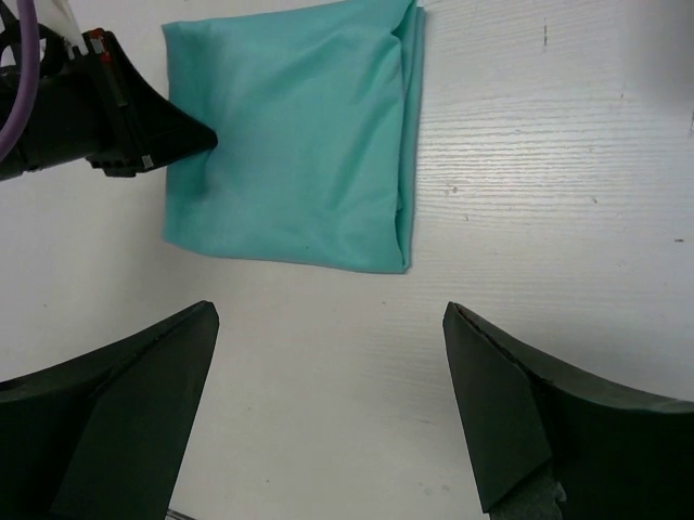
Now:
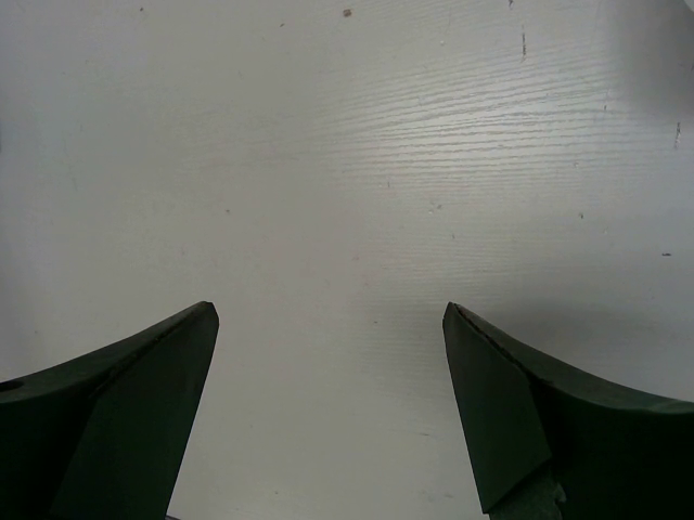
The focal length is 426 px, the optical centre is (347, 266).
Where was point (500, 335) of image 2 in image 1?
on the gripper
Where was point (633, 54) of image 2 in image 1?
[651, 46]
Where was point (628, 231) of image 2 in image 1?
[642, 216]
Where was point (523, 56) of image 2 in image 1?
[544, 46]
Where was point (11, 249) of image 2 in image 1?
[32, 224]
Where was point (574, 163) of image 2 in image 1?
[590, 148]
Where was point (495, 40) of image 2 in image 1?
[517, 32]
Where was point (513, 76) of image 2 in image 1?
[534, 65]
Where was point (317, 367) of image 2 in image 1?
[322, 349]
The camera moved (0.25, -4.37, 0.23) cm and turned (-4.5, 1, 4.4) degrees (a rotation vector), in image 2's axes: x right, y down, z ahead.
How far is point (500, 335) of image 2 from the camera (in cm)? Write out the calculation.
Same point in image 1: it moves with the camera, so can't triangulate
Estimated depth ≈ 11.2 cm
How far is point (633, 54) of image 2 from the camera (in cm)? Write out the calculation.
Same point in image 1: (651, 46)
Lens distortion: small
Corrected for the turn = (651, 46) rotated by (4.5, -1, -4.4) degrees = (634, -19)
Shift in y = -19 - 54 = -73 px
Pixels from centre = -19 - 266 = -285 px
Depth = (focal length × move down - pixels from centre × move ahead) / shift = (426 × (-4.37) - (-285) × 0.23) / (-73) = (-1861.62 - (-65.55)) / (-73) = -1796.07 / (-73) = 24.6 cm
